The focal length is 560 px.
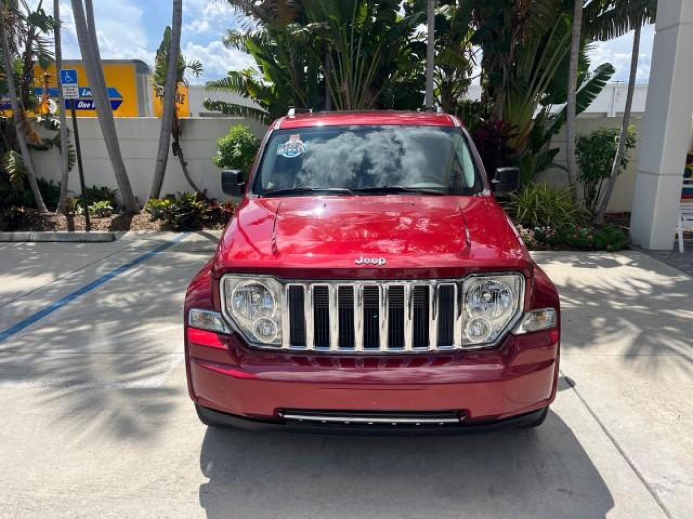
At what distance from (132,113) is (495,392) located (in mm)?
17601

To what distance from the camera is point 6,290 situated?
6.70m

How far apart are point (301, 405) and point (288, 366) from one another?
7.7 inches

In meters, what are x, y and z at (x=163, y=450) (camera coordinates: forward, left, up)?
(3.32, 1.09, -1.14)

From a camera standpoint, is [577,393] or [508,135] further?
[508,135]

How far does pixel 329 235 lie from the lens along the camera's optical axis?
3.04 m

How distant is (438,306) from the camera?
2744 millimetres

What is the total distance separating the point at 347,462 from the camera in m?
3.20

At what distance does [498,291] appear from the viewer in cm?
283

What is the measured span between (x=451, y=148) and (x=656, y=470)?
251cm

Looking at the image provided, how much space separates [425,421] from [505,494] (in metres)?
0.69

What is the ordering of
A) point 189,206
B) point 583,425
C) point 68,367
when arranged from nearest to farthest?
point 583,425
point 68,367
point 189,206

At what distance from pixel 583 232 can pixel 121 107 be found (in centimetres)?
1483

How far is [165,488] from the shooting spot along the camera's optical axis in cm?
297

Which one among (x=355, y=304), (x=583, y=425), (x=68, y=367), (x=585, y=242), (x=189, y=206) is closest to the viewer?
(x=355, y=304)

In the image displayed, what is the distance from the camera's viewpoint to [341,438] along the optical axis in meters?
3.40

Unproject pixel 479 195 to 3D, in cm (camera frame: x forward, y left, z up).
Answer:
(396, -94, 46)

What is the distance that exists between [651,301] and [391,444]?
3.99 metres

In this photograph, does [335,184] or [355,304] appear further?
[335,184]

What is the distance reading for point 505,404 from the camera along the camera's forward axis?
2676 millimetres

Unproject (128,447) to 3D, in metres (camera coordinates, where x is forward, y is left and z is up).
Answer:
(3.36, 1.31, -1.13)

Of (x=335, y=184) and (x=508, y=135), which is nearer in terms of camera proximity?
(x=335, y=184)

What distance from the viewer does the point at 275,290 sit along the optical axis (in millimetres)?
2785
